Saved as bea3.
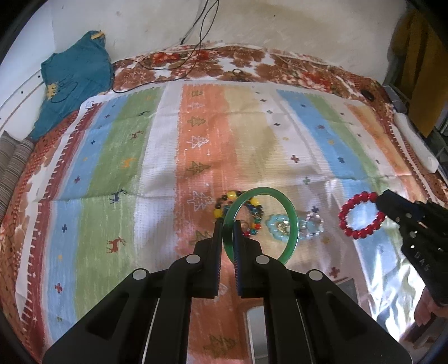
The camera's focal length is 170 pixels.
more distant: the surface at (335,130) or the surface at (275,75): The surface at (275,75).
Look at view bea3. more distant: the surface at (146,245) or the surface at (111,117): The surface at (111,117).
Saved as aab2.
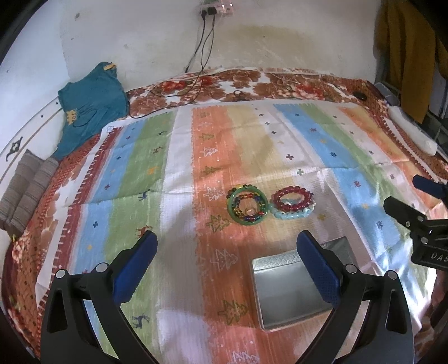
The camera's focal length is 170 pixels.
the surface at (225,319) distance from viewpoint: 18cm.
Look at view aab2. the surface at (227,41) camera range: 67cm.
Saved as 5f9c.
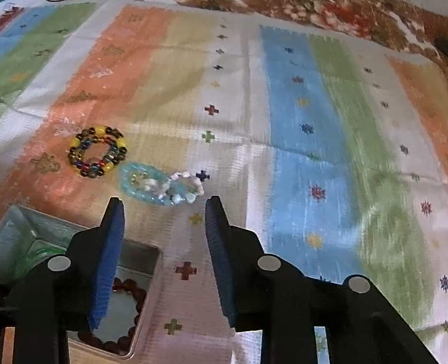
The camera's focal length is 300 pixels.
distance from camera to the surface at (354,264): 31cm.
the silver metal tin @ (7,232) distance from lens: 21cm.
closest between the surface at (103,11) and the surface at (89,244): The surface at (89,244).
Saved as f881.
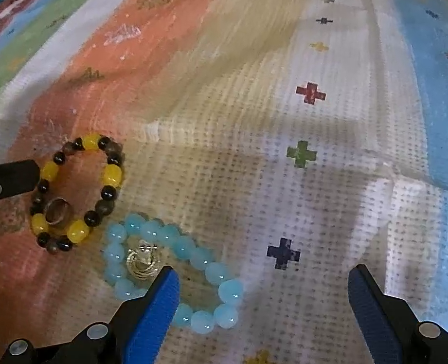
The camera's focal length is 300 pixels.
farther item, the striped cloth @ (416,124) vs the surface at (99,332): The striped cloth @ (416,124).
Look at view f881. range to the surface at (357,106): 18cm.
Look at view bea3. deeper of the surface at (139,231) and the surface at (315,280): The surface at (139,231).
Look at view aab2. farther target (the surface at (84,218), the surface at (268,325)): The surface at (84,218).
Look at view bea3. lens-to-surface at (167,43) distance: 59cm.
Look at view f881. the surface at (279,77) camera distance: 20cm.
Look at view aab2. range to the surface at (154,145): 45cm.
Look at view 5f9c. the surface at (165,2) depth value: 63cm.
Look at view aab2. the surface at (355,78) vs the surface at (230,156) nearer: The surface at (230,156).
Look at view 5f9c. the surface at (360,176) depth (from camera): 38cm.
